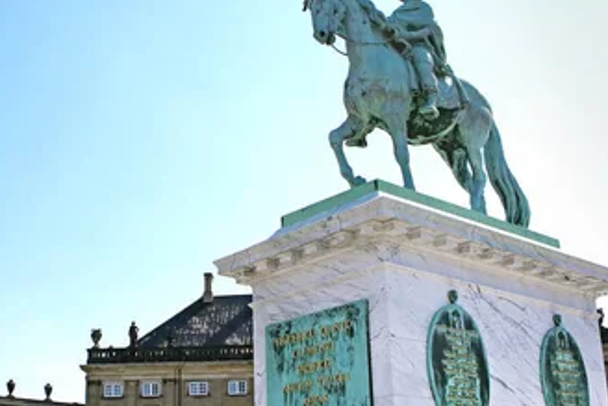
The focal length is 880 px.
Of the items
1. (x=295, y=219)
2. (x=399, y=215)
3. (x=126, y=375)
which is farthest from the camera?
(x=126, y=375)

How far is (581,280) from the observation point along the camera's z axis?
1004cm

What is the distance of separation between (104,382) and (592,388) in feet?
126

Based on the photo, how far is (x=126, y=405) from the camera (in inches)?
1769

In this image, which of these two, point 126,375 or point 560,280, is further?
point 126,375

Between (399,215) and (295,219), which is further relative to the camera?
(295,219)

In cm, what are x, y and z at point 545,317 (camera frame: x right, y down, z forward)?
(253, 121, 950)

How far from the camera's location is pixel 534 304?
370 inches

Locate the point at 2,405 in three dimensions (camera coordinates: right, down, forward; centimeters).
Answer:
(-1543, 1037, 4415)

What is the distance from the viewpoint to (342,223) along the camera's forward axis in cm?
802

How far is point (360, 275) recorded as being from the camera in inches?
316

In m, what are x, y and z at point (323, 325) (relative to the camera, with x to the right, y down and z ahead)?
(0.18, 1.14, 8.23)

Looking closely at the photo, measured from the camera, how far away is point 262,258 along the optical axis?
889 cm

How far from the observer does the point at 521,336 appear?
901cm

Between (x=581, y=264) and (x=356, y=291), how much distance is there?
3.16 m

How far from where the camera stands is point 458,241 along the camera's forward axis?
8446 mm

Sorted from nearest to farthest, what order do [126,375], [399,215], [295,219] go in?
[399,215], [295,219], [126,375]

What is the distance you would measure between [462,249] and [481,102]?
293 cm

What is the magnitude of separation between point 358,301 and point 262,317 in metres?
1.42

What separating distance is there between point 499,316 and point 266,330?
91.0 inches

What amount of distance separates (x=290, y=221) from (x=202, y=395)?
37.4 m

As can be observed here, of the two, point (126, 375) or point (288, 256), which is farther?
point (126, 375)

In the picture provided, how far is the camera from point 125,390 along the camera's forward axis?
45.1m
